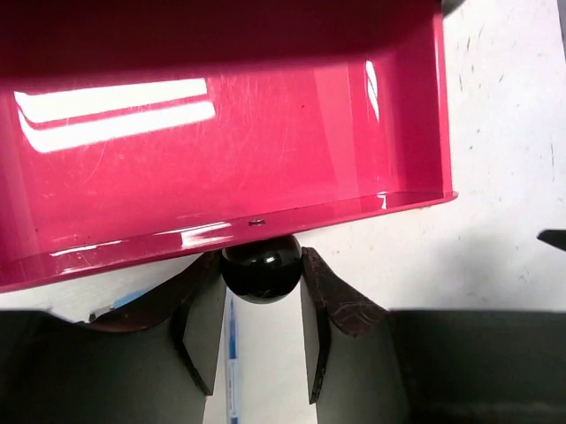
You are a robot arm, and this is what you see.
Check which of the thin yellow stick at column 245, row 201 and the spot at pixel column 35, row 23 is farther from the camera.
Not in view
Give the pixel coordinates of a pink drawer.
column 221, row 132
